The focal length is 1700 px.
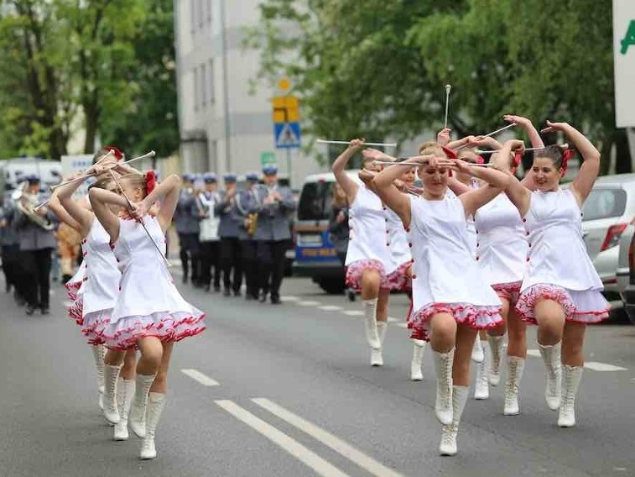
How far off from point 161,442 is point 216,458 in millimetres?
854

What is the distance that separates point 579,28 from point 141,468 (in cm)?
1840

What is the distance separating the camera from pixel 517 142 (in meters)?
10.4

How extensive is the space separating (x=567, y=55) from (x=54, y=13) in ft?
123

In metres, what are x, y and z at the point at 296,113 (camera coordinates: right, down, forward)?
(-0.44, -2.59, 35.50)

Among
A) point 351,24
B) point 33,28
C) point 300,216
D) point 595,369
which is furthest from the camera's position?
point 33,28

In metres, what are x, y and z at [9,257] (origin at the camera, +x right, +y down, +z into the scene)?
(-4.85, 0.30, 26.81)

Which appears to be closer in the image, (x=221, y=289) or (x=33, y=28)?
(x=221, y=289)

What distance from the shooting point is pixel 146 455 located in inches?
380

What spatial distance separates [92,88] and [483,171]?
55.1 metres

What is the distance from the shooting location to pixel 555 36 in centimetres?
2702

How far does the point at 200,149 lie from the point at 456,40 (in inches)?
1457

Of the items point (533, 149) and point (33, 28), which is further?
point (33, 28)

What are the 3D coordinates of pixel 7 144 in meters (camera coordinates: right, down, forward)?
(-14.42, -4.38, 79.10)

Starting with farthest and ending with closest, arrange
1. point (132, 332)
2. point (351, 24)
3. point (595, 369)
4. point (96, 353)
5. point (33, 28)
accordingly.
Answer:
point (33, 28), point (351, 24), point (595, 369), point (96, 353), point (132, 332)

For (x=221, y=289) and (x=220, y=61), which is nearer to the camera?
(x=221, y=289)

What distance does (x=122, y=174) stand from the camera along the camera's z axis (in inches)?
395

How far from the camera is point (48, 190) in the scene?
31954 mm

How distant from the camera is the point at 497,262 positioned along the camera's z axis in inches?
479

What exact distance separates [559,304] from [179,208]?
19.4 metres

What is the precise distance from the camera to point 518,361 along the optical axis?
36.9 ft

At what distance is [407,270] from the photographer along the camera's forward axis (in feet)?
50.6

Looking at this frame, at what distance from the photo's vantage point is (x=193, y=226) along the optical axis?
29.8 metres
